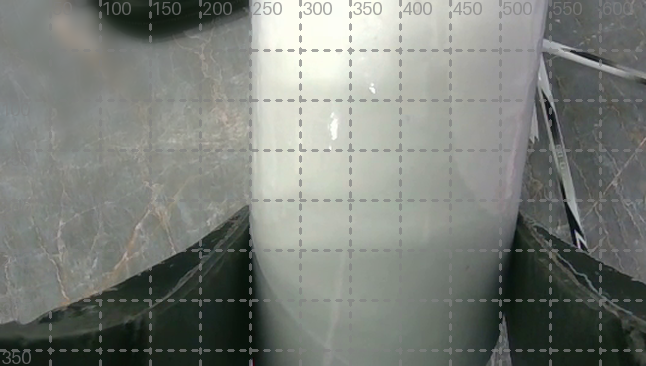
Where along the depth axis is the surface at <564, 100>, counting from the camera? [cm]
30.6

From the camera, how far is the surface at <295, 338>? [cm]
11.1

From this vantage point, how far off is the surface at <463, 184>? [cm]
9.7

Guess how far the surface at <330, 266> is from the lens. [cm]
10.2

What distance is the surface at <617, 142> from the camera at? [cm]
29.8

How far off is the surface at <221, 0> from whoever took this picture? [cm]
32.9

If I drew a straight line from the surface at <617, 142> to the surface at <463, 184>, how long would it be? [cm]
25.4

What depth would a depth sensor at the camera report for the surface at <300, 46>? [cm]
9.4

